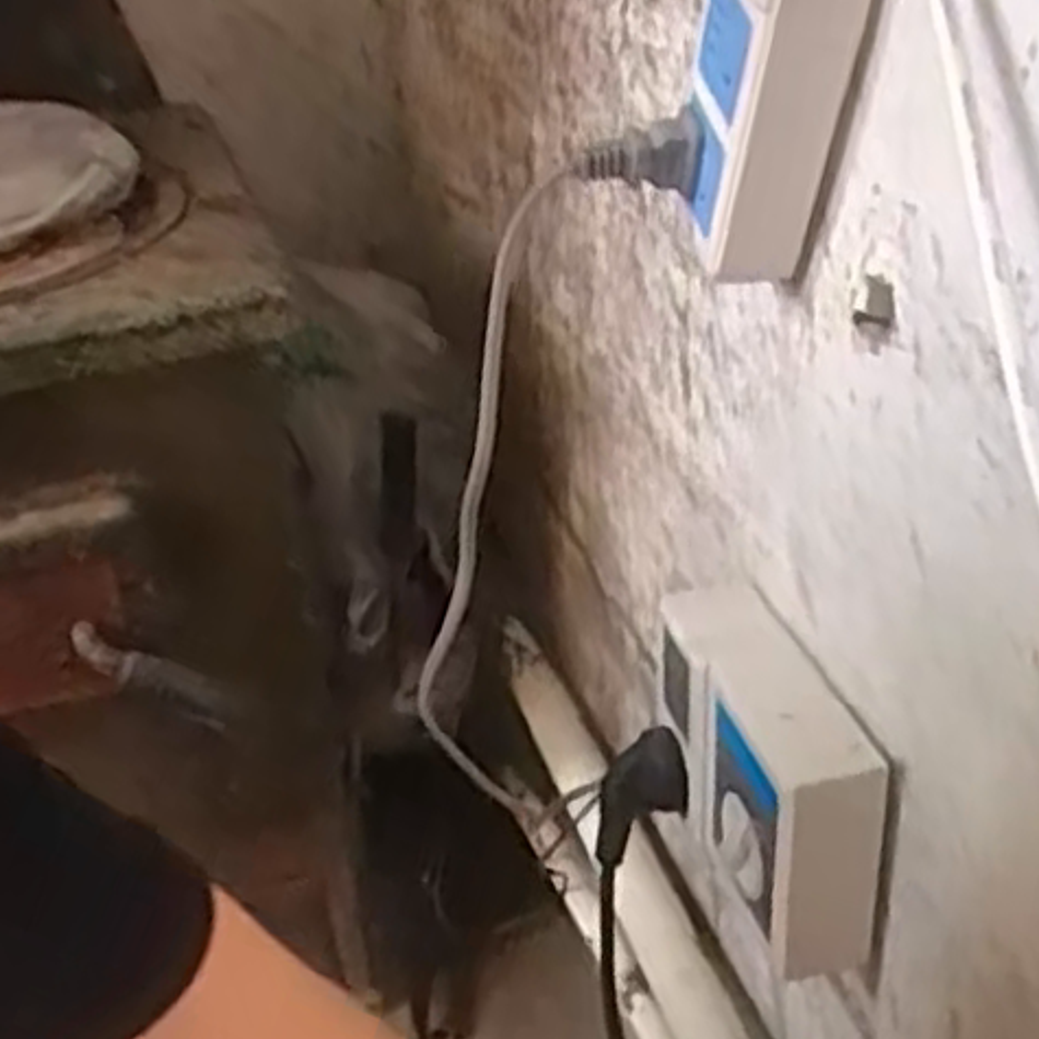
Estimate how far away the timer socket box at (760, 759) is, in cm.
52.8
